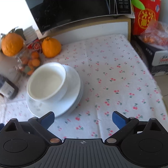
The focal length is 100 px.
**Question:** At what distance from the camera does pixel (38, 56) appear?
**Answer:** Maybe 392 millimeters.

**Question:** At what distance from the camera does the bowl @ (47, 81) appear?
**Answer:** Maybe 266 millimeters.

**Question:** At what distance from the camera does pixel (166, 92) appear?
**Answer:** Maybe 491 millimeters.

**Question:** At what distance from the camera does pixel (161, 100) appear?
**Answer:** Maybe 200 millimeters.

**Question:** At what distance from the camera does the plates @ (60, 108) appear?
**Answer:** Maybe 228 millimeters.

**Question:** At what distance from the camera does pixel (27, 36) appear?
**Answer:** Maybe 355 millimeters.

